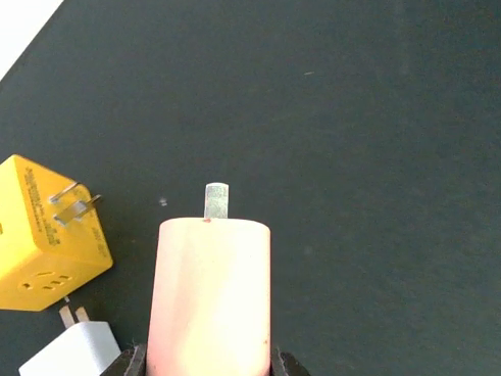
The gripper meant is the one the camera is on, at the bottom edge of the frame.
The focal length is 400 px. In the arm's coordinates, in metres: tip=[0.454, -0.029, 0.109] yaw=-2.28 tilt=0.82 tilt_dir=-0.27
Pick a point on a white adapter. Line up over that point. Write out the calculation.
White adapter: pixel (72, 374)
Going straight down, the gripper lands at: (207, 372)
Error right in the picture ~ -0.106 m
Error up in the picture ~ -0.008 m
Picture right, in the arm's axes = (cos(yaw), sin(yaw)) = (cos(-2.28), sin(-2.28)) = (-0.651, -0.759)
Picture up, in the arm's axes = (-sin(yaw), cos(yaw)) = (0.759, -0.651)
Move = error right * picture right + error up * picture up = -0.106 * (-0.651, -0.759) + (-0.008) * (0.759, -0.651) = (0.063, 0.086) m
New position = tip + move = (0.454, -0.029) + (0.063, 0.086) = (0.517, 0.057) m
Length of the move = sqrt(0.063**2 + 0.086**2) = 0.107 m
Lined up before the move (within 0.02 m)? 0.107 >= 0.02, so no
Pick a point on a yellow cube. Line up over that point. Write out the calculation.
Yellow cube: pixel (26, 234)
Going straight down, the gripper lands at: (207, 372)
Error right in the picture ~ -0.111 m
Error up in the picture ~ 0.055 m
Picture right, in the arm's axes = (cos(yaw), sin(yaw)) = (cos(-2.28), sin(-2.28)) = (-0.651, -0.759)
Picture up, in the arm's axes = (-sin(yaw), cos(yaw)) = (0.759, -0.651)
Move = error right * picture right + error up * picture up = -0.111 * (-0.651, -0.759) + 0.055 * (0.759, -0.651) = (0.114, 0.048) m
New position = tip + move = (0.454, -0.029) + (0.114, 0.048) = (0.568, 0.019) m
Length of the move = sqrt(0.114**2 + 0.048**2) = 0.124 m
Lined up before the move (within 0.02 m)? 0.124 >= 0.02, so no
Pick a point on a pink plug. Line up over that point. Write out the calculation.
Pink plug: pixel (209, 313)
Going straight down, the gripper lands at: (207, 372)
Error right in the picture ~ 0.007 m
Error up in the picture ~ 0.013 m
Picture right, in the arm's axes = (cos(yaw), sin(yaw)) = (cos(-2.28), sin(-2.28)) = (-0.651, -0.759)
Picture up, in the arm's axes = (-sin(yaw), cos(yaw)) = (0.759, -0.651)
Move = error right * picture right + error up * picture up = 0.007 * (-0.651, -0.759) + 0.013 * (0.759, -0.651) = (0.005, -0.014) m
New position = tip + move = (0.454, -0.029) + (0.005, -0.014) = (0.459, -0.043) m
Length of the move = sqrt(0.005**2 + (-0.014)**2) = 0.015 m
Lined up before the move (within 0.02 m)? 0.015 < 0.02, so yes
